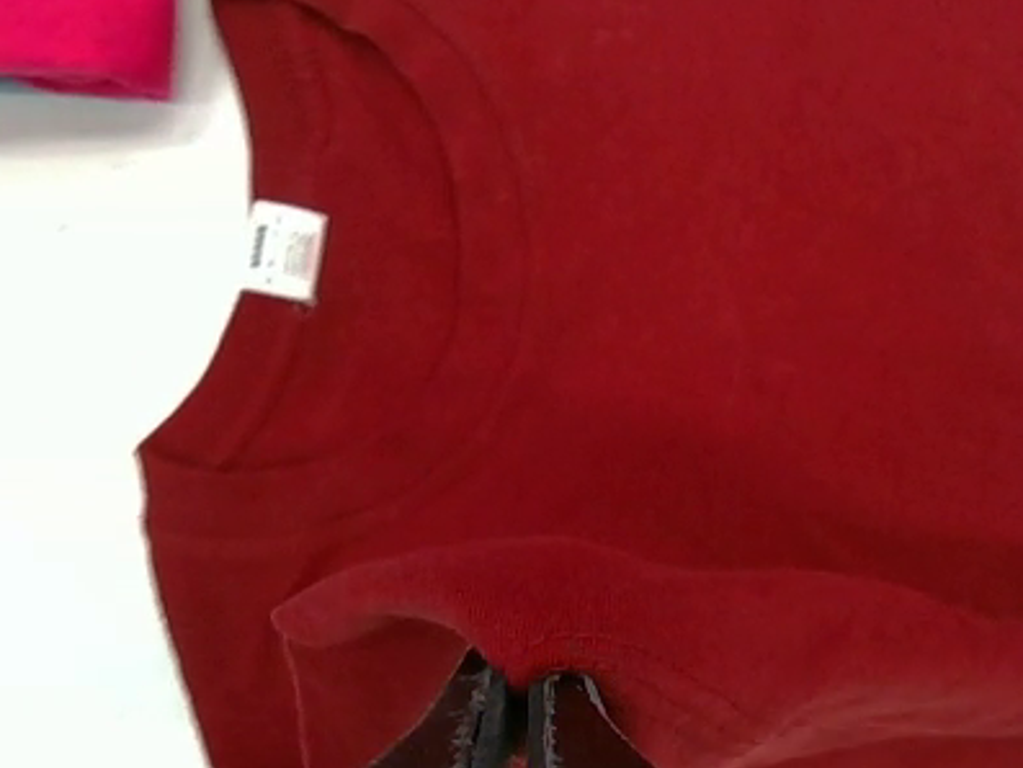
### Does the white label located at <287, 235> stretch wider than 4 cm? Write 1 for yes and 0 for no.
0

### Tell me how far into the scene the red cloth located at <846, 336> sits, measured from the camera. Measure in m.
That's 0.294 m.

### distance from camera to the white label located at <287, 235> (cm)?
It's roughly 28.9 cm from the lens.

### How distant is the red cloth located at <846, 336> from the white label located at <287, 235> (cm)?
It's about 16.5 cm.

